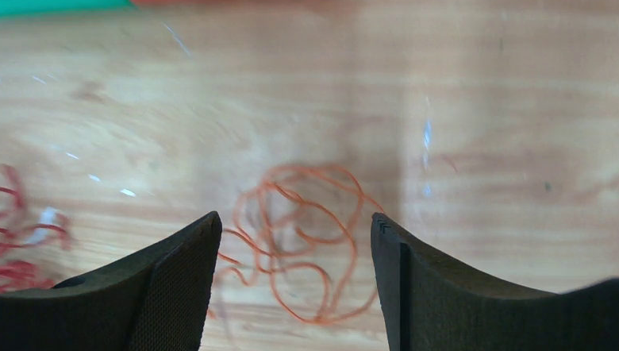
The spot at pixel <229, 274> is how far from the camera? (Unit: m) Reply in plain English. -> In this image, the depth of the spot at pixel <229, 274> is roughly 0.218 meters.
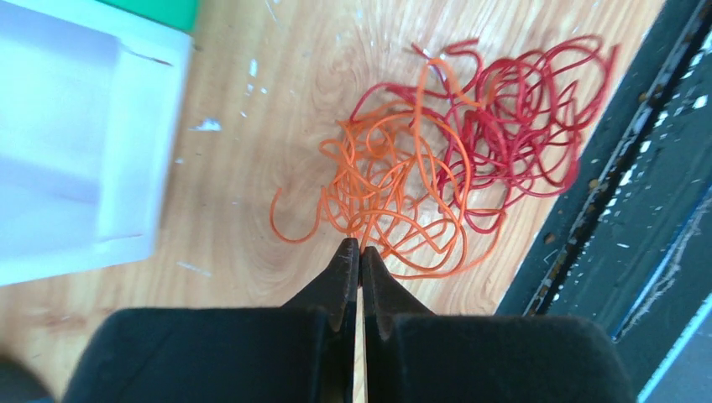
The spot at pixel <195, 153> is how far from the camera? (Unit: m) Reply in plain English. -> In this image, the depth of the spot at pixel <195, 153> is roughly 0.214 meters.
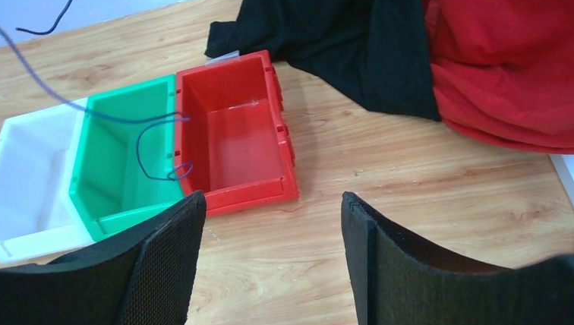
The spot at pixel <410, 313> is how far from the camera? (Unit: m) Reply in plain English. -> In this image, the depth of the spot at pixel <410, 313> is roughly 0.068 meters.
